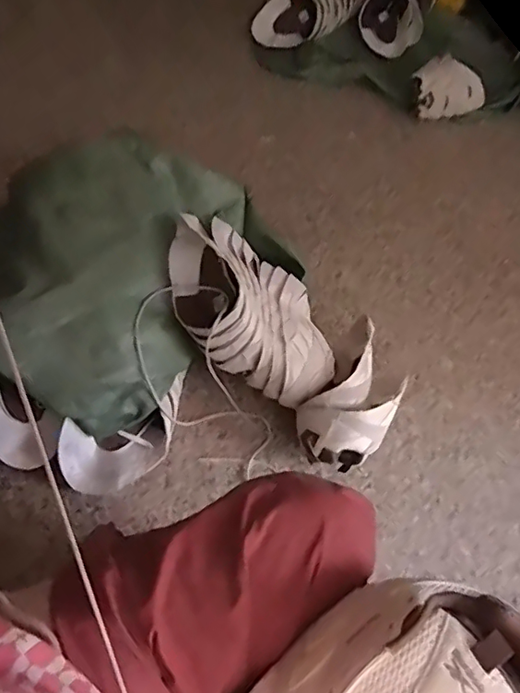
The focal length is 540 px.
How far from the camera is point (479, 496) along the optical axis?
2.898 feet

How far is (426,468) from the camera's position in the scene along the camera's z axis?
0.905 meters

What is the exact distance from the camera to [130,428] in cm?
83.7

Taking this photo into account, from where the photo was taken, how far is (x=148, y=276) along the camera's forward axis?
33.76 inches

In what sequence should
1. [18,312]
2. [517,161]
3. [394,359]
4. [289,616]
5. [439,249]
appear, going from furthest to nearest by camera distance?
[517,161], [439,249], [394,359], [18,312], [289,616]

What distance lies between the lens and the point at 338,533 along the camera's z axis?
1.385 ft

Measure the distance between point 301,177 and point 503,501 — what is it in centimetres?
83.1

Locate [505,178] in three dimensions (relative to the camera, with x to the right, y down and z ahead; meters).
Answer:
(0.604, -0.414, 1.325)

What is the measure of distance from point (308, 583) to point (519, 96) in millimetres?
1571

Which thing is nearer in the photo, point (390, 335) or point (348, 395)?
point (348, 395)

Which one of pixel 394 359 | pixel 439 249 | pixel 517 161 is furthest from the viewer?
pixel 517 161

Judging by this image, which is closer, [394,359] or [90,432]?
[90,432]

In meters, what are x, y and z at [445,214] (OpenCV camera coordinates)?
(0.428, -0.305, 1.242)

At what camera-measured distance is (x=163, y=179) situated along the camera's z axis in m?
0.924

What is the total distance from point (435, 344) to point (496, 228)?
375 millimetres

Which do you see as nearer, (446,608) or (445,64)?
(446,608)

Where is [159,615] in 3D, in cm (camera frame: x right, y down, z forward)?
(-6.9, 18.5, 37.0)

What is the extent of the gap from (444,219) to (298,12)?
0.797m

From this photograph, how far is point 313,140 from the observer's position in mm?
1383

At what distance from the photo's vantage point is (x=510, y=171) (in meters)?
1.339

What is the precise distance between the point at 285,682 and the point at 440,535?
543 millimetres

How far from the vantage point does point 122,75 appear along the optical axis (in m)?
1.535

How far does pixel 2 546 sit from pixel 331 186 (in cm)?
100.2
